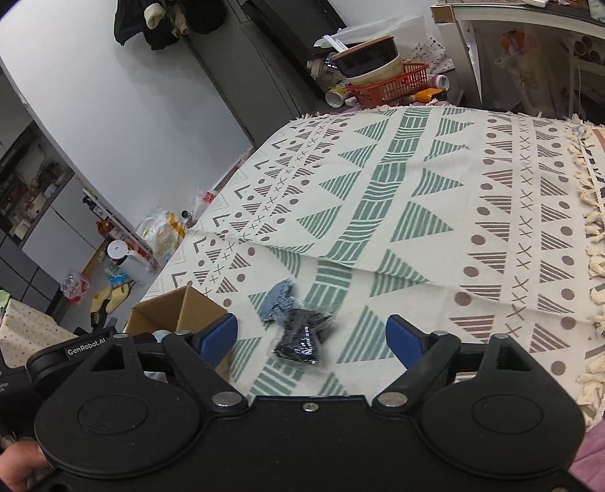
Query: Is pixel 73,217 farther from the camera than pixel 306,94? Answer in JSON.
Result: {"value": true}
Query: Say which is more distant from the camera: pixel 280,140 or pixel 410,263. Answer in JSON.
Result: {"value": "pixel 280,140"}
Query: Camera distance of pixel 332,44 (centimeters)? Answer in JSON.
Result: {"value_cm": 57.9}
Query: I'd like the distance from the camera to pixel 375,488. Measure in centimeters. Answer in JSON.
Result: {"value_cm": 3.3}
Query: Estimate the distance from the camera to pixel 369,80. Measure in centimeters. Answer in JSON.
Result: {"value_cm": 52.8}
